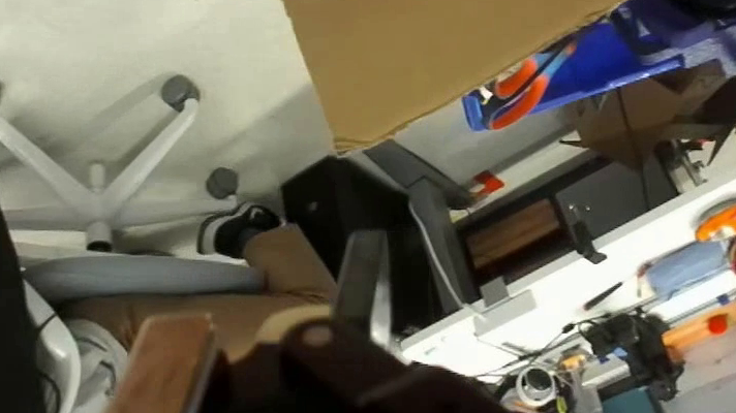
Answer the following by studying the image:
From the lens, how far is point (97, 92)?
1594mm

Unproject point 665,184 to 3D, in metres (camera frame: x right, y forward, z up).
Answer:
(0.636, 1.559, 0.047)

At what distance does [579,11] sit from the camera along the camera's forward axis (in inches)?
15.20

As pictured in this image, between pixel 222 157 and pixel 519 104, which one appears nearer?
pixel 519 104

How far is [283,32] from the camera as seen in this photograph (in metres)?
1.57

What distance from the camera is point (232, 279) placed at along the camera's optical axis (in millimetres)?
1509

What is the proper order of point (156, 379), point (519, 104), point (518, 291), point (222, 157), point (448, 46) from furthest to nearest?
point (222, 157), point (518, 291), point (519, 104), point (448, 46), point (156, 379)

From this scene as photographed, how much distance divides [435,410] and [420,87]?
34.6 cm

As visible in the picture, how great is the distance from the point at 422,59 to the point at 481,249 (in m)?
1.47

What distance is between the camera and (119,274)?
1351 millimetres

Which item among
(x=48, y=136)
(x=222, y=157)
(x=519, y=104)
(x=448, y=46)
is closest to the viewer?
(x=448, y=46)

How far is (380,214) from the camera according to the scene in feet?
6.34

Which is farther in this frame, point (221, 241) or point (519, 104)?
point (221, 241)

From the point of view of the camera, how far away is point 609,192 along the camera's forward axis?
175.0 centimetres

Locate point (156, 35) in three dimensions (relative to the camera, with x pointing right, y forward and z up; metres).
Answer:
(-0.401, 1.510, 0.330)

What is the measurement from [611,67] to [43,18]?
1.13 m

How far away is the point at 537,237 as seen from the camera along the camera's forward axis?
1.77 meters

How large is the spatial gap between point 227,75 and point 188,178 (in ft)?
1.15

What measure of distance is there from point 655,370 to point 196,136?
1.30 meters

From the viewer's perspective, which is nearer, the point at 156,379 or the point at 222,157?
the point at 156,379

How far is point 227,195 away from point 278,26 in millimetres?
535

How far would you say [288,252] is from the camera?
1.74 m

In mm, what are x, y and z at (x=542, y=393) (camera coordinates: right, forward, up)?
(464, 1994, -499)
